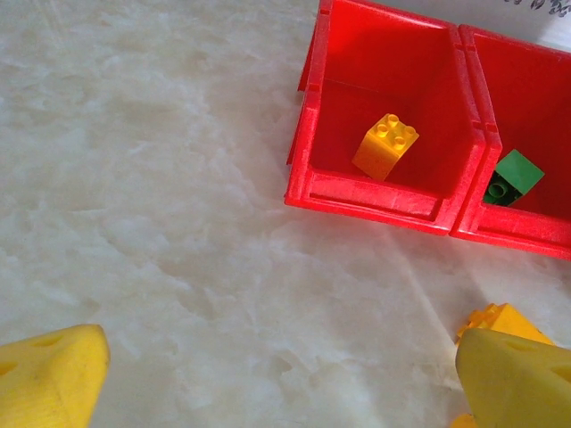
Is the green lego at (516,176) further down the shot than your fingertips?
no
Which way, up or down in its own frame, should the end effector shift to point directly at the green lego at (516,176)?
down
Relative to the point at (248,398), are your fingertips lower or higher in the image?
higher
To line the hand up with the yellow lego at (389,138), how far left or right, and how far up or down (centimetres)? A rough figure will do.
right by 8, up by 1
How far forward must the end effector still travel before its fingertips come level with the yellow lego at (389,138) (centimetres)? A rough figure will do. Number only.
20
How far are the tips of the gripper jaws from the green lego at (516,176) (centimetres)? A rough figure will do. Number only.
27
